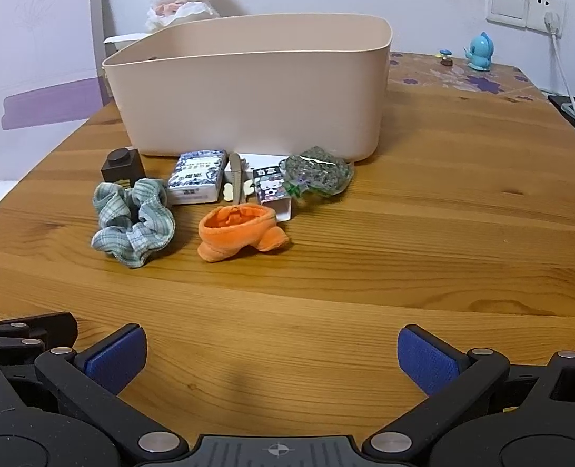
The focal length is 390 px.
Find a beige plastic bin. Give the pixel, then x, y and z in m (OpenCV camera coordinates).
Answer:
(255, 94), at (-0.028, -0.124, 0.335)

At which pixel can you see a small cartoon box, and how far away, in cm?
(273, 187), 32.1 cm

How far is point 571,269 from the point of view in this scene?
257mm

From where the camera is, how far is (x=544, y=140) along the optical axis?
0.417 meters

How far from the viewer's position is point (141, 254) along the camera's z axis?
288 mm

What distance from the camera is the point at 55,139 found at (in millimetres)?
837

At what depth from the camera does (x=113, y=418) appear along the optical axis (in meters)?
0.061

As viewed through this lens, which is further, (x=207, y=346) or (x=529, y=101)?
(x=529, y=101)

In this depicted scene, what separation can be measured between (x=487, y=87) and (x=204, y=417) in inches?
24.23

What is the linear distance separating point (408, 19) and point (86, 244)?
0.680 meters

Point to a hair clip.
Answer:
[237,180]

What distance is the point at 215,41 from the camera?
497 millimetres

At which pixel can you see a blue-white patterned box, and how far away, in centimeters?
(198,175), 34.4 centimeters

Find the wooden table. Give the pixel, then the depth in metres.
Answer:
[438,262], 0.277 metres

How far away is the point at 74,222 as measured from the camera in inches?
13.74

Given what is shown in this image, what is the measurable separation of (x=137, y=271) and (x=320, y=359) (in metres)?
0.159

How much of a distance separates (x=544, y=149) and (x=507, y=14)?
393mm

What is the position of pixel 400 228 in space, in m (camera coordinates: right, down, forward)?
(0.091, -0.004, 0.308)

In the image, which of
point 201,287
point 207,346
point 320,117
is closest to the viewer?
point 207,346

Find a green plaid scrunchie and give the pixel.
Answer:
(132, 221)

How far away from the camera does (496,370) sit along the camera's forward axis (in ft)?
0.258

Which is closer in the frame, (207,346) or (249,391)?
(249,391)

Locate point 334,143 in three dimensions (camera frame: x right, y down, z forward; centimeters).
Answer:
(4.4, -8.4, 36.0)
